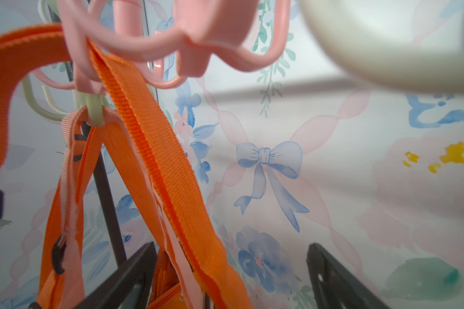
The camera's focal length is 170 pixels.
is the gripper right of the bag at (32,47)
Yes
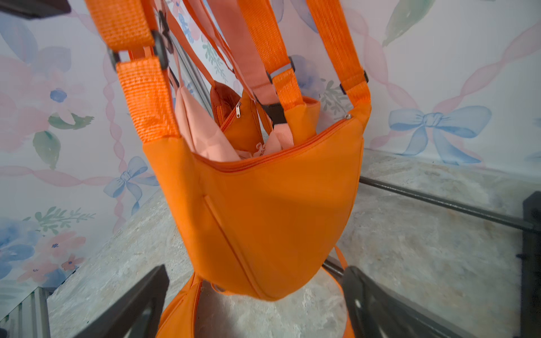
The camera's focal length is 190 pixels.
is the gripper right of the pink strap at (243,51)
Yes
